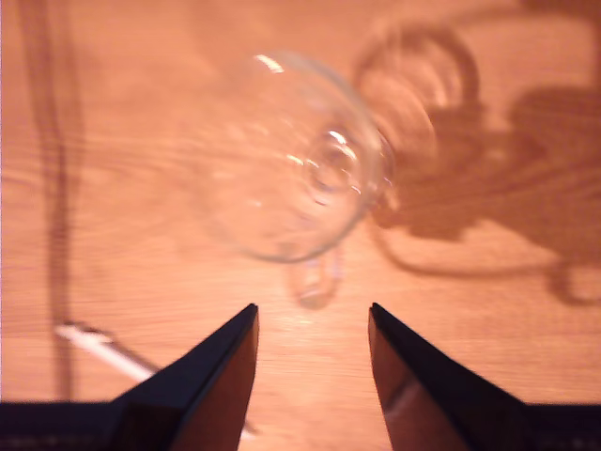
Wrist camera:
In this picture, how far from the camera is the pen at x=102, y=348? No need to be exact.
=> 0.28 metres
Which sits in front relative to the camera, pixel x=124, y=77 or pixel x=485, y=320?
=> pixel x=485, y=320
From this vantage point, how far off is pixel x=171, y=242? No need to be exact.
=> 0.27 metres
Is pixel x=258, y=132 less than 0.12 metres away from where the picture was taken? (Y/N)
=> N
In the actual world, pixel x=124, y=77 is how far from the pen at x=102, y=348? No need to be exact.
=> 0.18 metres
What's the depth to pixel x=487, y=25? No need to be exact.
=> 0.21 metres
